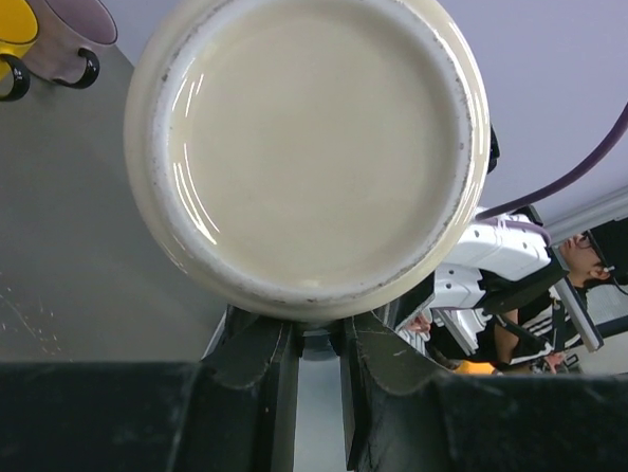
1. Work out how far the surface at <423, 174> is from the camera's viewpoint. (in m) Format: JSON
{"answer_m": 0.089}
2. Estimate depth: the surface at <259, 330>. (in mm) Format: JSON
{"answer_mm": 98}
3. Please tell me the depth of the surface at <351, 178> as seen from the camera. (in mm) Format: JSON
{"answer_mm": 89}
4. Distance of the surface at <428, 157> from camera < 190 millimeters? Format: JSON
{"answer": true}
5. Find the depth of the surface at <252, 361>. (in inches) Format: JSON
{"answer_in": 3.1}
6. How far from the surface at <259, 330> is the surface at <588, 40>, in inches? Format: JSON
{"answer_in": 27.2}
